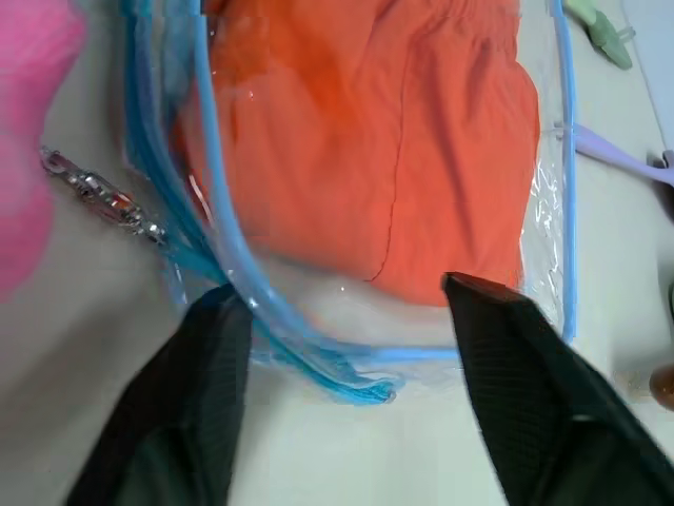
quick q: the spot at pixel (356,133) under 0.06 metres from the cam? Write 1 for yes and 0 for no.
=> 0
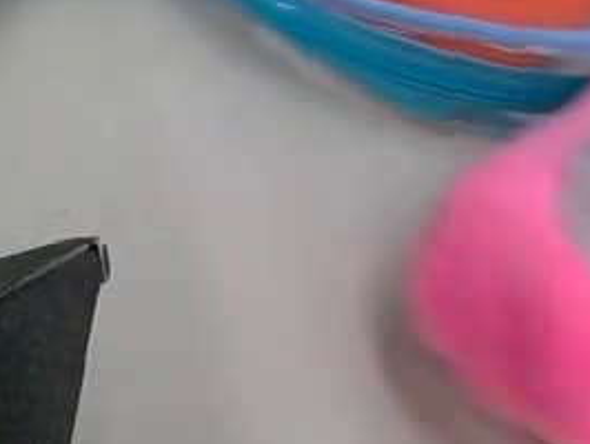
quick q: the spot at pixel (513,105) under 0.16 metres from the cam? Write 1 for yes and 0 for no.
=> 0
